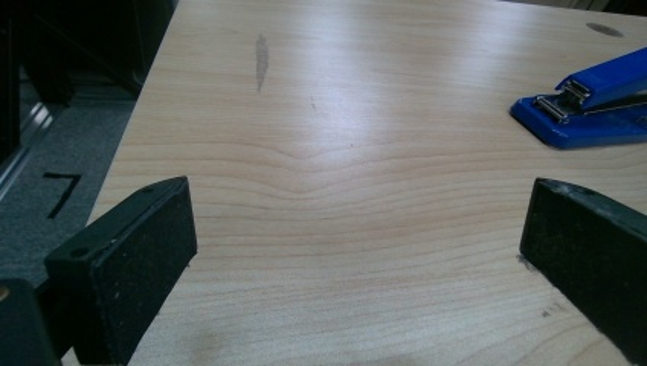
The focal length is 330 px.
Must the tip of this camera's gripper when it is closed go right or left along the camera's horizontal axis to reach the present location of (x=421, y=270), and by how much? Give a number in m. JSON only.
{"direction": "right", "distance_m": 0.032}

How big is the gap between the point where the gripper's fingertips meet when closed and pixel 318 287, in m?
0.038

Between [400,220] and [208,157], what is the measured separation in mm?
101

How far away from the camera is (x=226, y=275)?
0.415 feet

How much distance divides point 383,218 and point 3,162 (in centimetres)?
140.0

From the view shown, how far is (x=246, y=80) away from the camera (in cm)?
22.7

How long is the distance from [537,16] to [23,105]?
5.428 ft

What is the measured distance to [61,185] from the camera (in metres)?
1.031

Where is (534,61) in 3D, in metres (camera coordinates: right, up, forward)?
(0.214, 0.123, 0.333)

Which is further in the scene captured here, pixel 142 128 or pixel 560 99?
pixel 560 99

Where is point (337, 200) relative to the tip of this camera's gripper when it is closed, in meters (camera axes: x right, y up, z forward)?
(-0.003, -0.001, 0.048)

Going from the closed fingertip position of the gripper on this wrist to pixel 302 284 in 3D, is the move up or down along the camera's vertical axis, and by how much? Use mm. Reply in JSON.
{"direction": "down", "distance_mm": 32}

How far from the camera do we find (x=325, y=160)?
18.0cm

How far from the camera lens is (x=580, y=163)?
0.705 feet

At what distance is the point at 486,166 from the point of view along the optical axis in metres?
0.198

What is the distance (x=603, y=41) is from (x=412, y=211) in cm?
44.2

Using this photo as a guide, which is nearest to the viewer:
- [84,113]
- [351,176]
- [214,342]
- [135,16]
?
[214,342]

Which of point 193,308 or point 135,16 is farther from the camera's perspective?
point 135,16

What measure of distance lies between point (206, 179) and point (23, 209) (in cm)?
114.4

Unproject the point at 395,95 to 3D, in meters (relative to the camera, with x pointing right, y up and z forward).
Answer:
(0.053, 0.064, 0.241)

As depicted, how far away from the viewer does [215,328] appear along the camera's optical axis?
11.3 centimetres

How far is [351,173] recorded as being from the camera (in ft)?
0.579

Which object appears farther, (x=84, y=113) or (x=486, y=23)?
(x=84, y=113)

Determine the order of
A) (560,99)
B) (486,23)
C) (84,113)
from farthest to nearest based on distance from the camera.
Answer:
(84,113)
(486,23)
(560,99)

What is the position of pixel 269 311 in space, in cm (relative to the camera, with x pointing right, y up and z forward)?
(-2.0, -4.6, 11.9)

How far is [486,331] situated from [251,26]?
11.16 inches

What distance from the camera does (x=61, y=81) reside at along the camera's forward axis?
4.139ft
